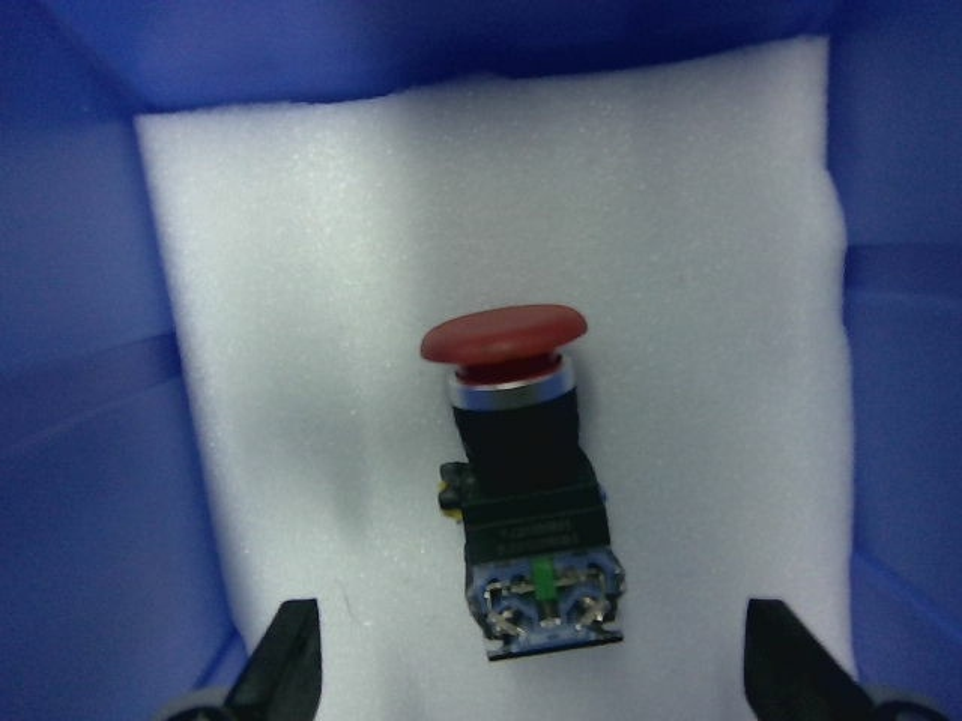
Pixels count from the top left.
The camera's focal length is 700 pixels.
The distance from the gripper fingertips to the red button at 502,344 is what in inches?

roughly 2.5 in

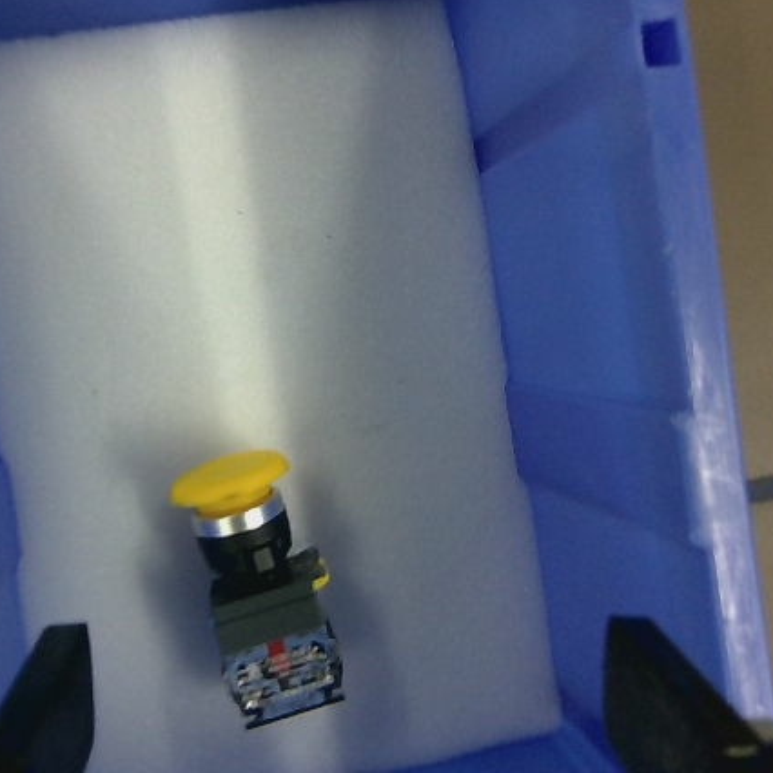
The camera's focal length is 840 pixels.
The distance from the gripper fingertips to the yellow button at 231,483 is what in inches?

roughly 4.1 in

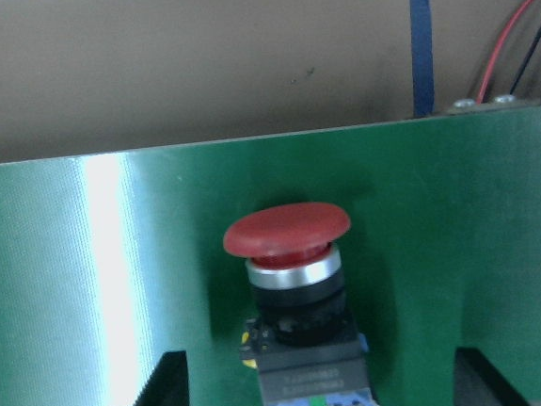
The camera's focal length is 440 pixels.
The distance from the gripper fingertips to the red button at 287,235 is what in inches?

roughly 2.2 in

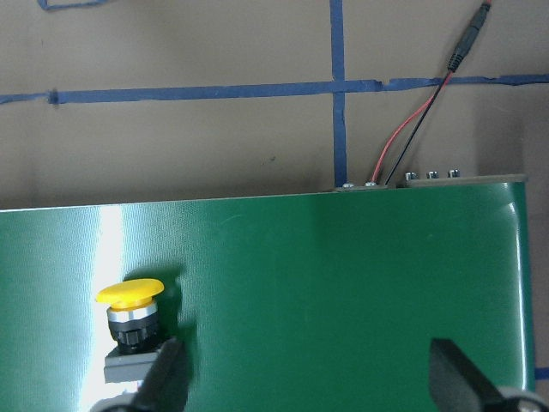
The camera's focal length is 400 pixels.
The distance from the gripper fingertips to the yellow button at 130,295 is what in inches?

roughly 5.2 in

